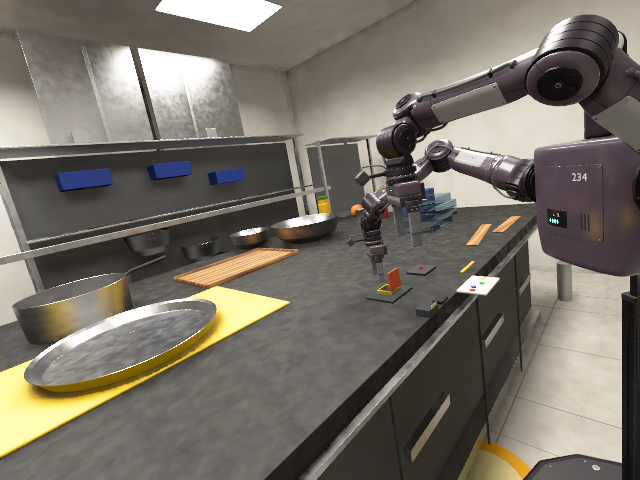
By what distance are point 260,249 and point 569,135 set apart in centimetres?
293.6

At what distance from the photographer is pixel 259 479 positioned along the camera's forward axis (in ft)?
1.828

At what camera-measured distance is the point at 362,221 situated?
1210 mm

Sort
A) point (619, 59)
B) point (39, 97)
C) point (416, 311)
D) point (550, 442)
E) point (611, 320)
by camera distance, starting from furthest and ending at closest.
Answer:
point (39, 97) > point (611, 320) > point (550, 442) > point (416, 311) > point (619, 59)

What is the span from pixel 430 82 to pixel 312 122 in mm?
1873

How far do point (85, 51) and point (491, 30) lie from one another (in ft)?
12.092

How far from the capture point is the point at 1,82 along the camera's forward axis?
2.775 m

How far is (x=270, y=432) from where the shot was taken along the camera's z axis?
65.8 cm

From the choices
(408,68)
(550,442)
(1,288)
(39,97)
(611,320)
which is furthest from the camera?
(408,68)

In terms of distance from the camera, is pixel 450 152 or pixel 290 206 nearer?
pixel 450 152

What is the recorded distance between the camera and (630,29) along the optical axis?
2526 mm

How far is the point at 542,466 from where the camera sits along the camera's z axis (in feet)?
3.623

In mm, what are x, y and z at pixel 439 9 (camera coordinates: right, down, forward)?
(1245, -2402, 3379)

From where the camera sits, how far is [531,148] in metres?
3.154

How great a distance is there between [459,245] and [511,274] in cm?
68.8

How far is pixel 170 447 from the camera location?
666 mm

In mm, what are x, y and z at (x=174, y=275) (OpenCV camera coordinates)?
(-991, 242, 2208)

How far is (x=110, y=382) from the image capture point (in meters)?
0.921

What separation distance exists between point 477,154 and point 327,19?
338.7cm

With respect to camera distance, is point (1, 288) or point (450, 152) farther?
point (1, 288)

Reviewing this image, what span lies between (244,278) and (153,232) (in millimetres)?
1514

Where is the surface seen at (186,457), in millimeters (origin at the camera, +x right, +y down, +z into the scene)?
(-260, 424, 633)

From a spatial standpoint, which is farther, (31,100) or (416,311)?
(31,100)
